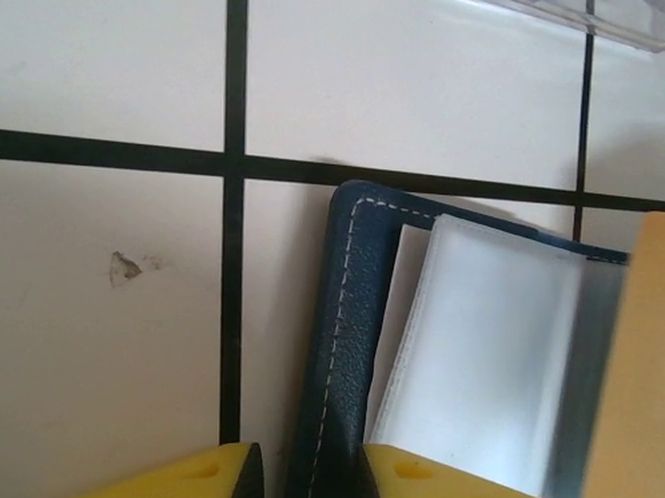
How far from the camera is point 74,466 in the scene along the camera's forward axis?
0.245ft

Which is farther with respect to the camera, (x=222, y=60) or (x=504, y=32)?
(x=504, y=32)

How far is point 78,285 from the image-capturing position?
7.4cm

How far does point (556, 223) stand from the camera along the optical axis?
0.456 ft

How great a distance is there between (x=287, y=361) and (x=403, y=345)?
24mm

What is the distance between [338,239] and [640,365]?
0.073m

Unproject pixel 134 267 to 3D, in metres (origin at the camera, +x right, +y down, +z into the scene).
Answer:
(-0.030, 0.003, 0.078)

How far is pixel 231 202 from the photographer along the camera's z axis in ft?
0.287

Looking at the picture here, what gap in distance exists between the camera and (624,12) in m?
0.150

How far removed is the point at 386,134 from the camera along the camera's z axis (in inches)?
4.17

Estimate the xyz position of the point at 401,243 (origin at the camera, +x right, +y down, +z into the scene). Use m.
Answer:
(0.013, -0.001, 0.102)

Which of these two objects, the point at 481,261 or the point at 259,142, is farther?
the point at 481,261

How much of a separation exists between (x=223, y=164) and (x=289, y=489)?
0.058 m

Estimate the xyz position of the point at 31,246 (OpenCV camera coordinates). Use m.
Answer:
(-0.042, 0.000, 0.071)

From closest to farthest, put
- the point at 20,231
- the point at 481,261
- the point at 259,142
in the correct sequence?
the point at 20,231 < the point at 259,142 < the point at 481,261

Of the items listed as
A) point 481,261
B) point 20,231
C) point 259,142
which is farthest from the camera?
point 481,261

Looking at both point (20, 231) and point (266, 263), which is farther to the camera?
point (266, 263)

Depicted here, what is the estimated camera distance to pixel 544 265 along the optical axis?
12.8 cm

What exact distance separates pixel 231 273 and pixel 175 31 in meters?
0.039

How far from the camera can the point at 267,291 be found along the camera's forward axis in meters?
0.092

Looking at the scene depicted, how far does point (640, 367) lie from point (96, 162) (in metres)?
0.114

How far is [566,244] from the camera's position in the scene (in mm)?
135

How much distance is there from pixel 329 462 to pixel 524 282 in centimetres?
6.1
